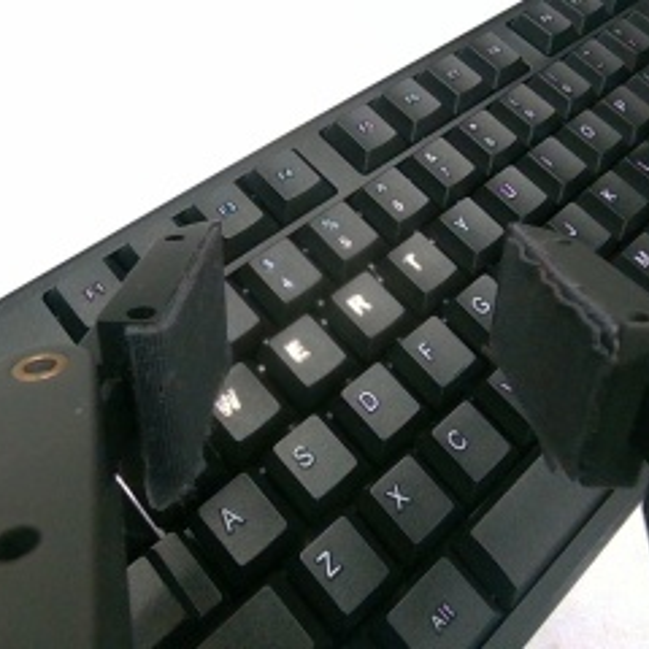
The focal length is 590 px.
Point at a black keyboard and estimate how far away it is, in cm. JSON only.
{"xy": [382, 528], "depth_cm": 11.8}
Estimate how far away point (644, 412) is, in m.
0.079
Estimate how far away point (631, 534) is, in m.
0.141
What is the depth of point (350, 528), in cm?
11.6
